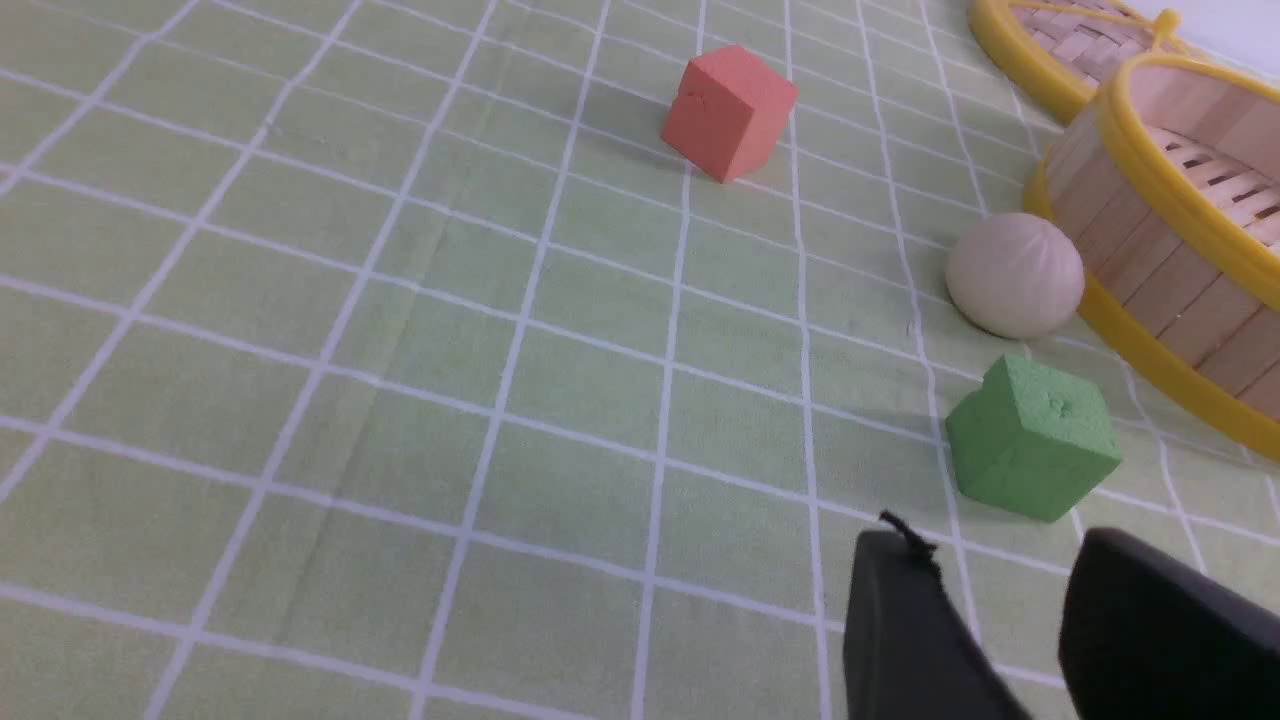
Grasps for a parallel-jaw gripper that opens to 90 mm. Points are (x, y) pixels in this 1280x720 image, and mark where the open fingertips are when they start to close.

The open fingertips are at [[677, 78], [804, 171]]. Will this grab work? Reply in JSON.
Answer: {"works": true}

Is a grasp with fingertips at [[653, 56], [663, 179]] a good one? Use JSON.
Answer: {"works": false, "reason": "slips"}

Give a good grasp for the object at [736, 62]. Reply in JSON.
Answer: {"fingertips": [[671, 93], [775, 171]]}

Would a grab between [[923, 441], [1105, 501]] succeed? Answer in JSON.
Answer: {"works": true}

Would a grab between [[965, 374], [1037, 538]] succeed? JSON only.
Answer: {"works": true}

